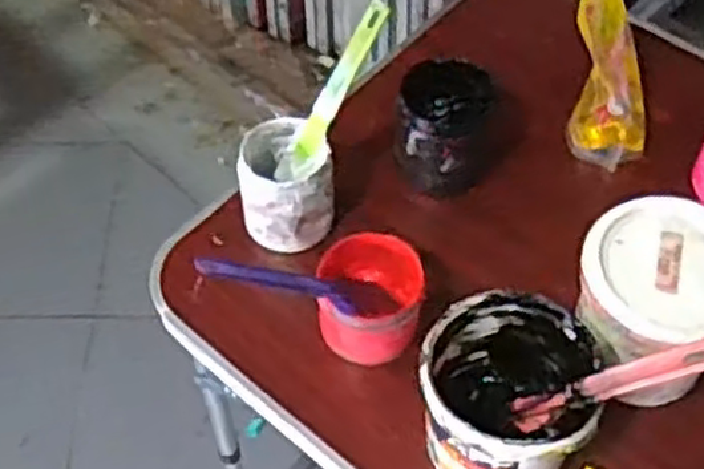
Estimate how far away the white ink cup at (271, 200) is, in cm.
88.9
